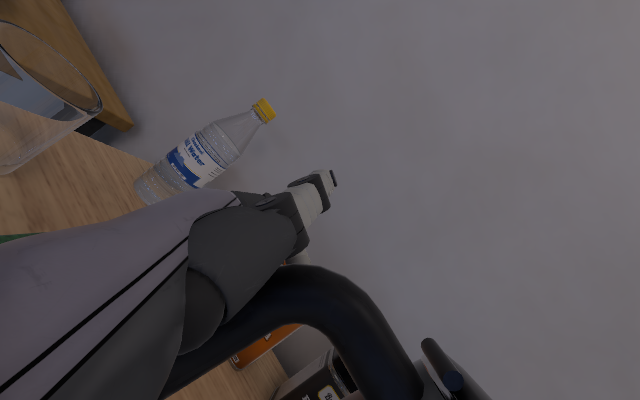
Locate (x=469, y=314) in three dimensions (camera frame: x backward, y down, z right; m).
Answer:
(-0.423, 0.164, 0.215)

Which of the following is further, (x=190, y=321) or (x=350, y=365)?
(x=350, y=365)

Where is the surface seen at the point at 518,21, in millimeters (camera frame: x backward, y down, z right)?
(-488, -296, 329)

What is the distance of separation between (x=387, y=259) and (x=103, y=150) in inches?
16.93

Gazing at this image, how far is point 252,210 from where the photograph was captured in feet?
0.32

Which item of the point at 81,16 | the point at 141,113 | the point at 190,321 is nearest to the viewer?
the point at 190,321

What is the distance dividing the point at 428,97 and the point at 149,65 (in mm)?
541

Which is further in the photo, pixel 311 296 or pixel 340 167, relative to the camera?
pixel 340 167

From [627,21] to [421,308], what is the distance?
0.55 meters

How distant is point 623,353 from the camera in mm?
387

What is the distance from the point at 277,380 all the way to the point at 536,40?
0.65 m

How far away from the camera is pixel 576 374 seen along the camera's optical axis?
1.281ft

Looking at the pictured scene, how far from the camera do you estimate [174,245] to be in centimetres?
7.1

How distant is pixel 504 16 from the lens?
49.3 cm

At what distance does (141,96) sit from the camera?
0.58 m

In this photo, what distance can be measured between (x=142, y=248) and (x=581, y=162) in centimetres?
56.9

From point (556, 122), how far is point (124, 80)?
0.78 metres

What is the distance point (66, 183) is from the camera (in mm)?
298

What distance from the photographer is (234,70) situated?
1.826ft

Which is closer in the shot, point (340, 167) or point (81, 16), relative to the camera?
point (340, 167)

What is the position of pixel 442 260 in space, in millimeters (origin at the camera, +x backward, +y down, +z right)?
(-441, 91, 184)

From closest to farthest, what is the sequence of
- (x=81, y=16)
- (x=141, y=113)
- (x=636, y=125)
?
(x=636, y=125) < (x=141, y=113) < (x=81, y=16)

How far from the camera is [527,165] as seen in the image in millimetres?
446
